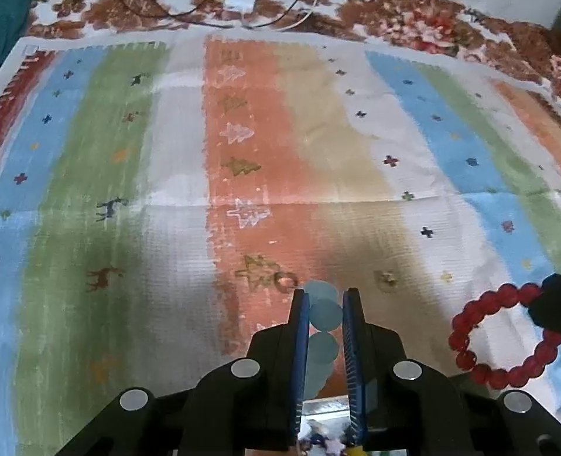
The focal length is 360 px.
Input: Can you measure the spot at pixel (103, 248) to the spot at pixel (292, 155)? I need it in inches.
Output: ~10 inches.
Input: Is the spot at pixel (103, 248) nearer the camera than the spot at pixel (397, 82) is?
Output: Yes.
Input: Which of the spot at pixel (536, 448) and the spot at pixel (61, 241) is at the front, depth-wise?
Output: The spot at pixel (536, 448).
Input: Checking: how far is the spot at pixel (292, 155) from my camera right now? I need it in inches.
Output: ~17 inches.
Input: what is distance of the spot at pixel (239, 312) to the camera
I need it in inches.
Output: ~12 inches.
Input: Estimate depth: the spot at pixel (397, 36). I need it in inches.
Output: ~30 inches.
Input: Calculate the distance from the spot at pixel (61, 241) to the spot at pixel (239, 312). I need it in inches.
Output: ~7 inches.
